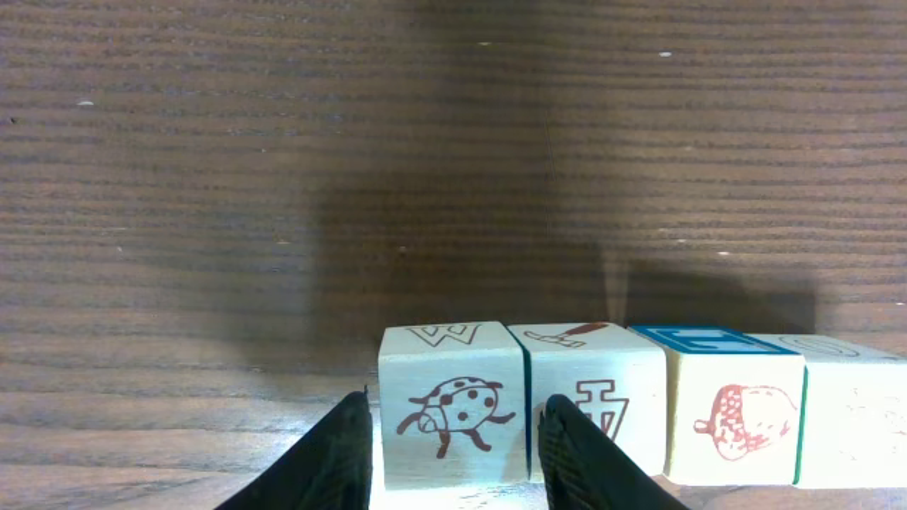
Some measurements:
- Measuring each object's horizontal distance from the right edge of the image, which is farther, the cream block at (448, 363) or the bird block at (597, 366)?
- The cream block
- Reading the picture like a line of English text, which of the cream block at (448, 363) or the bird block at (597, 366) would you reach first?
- The cream block
